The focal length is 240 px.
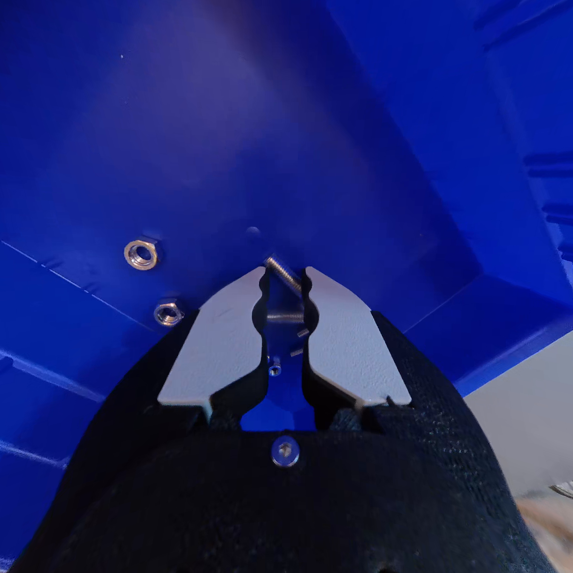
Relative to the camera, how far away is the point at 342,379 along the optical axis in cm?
6.9

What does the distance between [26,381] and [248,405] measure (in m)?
0.097

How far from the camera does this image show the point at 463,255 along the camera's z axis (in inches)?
6.22

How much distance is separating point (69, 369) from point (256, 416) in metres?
0.119

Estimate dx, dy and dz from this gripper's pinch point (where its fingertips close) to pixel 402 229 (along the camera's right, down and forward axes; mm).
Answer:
(71, -26, 1)

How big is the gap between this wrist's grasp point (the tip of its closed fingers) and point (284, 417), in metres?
0.127

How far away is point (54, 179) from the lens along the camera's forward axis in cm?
11.5

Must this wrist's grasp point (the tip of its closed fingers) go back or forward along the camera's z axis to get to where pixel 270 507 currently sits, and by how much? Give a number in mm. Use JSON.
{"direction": "back", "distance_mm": 102}

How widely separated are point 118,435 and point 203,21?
14.9cm

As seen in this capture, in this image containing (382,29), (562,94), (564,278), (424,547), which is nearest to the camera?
(424,547)

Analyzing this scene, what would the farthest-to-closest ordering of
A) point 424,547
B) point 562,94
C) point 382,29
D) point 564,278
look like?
point 564,278 > point 382,29 > point 562,94 > point 424,547

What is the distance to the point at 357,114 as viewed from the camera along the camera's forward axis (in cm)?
11.8

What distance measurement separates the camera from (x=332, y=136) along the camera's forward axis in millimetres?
121

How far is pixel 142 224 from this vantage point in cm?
12.8

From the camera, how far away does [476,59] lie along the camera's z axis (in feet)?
0.242

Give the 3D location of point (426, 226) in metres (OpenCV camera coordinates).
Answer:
(0.085, -0.036, 0.147)

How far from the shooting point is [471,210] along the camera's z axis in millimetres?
128

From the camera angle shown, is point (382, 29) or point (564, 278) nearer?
point (382, 29)

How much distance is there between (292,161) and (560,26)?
0.091 meters

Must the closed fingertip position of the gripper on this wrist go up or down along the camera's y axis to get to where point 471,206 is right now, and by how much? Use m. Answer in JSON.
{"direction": "up", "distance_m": 0.033}

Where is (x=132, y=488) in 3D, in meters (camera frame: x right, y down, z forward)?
(-0.028, 0.037, 0.044)

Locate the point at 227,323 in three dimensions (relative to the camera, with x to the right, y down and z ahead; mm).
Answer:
(-22, 14, 88)

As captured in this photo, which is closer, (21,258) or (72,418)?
(72,418)

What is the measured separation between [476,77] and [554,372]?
27.6 cm

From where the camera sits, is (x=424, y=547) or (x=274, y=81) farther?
(x=274, y=81)

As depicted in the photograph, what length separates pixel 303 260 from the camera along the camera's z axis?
5.81 inches

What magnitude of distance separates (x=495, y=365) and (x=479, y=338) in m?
0.016
